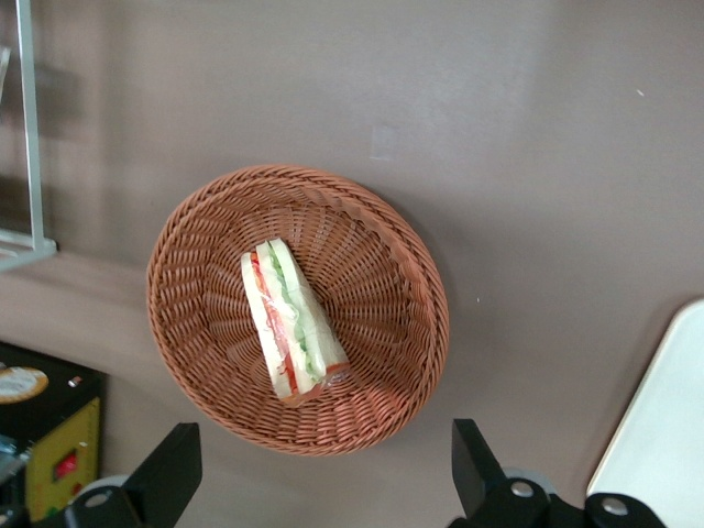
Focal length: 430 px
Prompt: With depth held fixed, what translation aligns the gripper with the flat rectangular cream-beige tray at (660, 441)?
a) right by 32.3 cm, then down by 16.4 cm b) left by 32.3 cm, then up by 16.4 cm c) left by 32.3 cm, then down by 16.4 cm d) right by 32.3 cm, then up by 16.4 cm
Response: a

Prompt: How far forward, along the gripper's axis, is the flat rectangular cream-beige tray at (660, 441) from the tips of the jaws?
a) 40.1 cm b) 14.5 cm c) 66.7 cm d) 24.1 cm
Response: d

